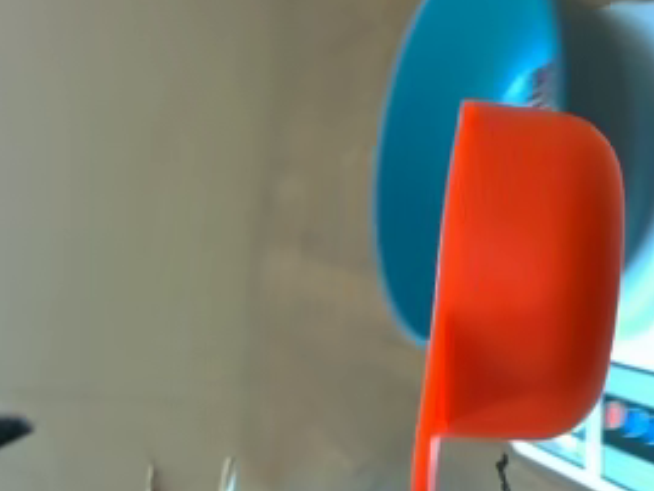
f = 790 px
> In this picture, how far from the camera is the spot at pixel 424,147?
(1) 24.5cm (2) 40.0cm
2
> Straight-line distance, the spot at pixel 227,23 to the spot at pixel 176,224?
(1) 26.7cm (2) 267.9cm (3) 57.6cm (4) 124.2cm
1
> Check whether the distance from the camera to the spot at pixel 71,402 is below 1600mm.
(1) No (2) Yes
2
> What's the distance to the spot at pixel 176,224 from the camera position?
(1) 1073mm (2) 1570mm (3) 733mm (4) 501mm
1
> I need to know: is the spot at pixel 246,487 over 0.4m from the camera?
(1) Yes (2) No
1
